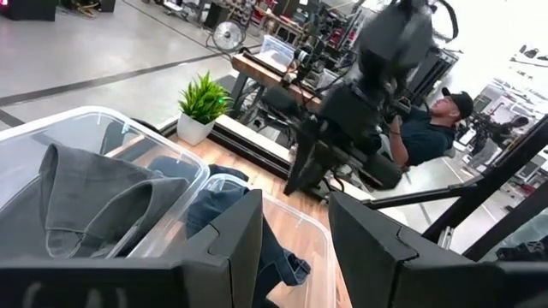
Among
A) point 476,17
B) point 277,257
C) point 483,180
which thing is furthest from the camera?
point 476,17

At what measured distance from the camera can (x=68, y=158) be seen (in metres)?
0.32

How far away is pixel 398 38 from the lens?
0.26m

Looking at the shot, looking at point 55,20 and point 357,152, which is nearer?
point 357,152

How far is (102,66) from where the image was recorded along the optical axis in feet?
8.67

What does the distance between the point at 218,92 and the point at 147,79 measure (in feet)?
8.50

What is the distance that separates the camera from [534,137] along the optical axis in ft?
1.93

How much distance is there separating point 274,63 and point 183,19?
4.53 m

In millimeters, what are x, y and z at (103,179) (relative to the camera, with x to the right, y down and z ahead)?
(-232, 31, 370)

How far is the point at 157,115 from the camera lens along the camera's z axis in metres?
2.41

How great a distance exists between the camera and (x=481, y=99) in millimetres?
4746

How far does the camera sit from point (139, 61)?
312.8 cm

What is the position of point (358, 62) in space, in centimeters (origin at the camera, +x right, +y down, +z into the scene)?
(9.1, -10.3, 30.3)

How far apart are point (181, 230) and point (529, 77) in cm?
604.3

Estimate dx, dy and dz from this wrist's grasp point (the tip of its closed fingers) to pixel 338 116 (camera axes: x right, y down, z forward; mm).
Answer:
(60, -63, 202)

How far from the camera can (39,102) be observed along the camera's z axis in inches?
72.70

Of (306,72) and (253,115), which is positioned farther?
(253,115)

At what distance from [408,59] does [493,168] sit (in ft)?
1.78

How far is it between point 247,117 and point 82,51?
5.720 ft

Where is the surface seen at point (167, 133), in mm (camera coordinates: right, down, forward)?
(-254, -53, 650)

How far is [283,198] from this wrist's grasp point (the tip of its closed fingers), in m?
0.57

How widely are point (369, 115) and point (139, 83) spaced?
287.7 centimetres

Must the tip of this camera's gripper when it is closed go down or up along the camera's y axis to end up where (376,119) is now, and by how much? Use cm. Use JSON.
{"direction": "up", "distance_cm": 6.0}

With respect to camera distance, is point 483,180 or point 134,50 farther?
point 134,50

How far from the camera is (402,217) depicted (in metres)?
0.88

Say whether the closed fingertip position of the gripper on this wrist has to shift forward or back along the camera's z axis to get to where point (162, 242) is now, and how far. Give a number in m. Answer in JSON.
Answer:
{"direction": "forward", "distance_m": 0.149}

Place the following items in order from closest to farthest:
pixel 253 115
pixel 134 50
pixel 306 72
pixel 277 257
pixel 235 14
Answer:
pixel 277 257 < pixel 306 72 < pixel 253 115 < pixel 134 50 < pixel 235 14
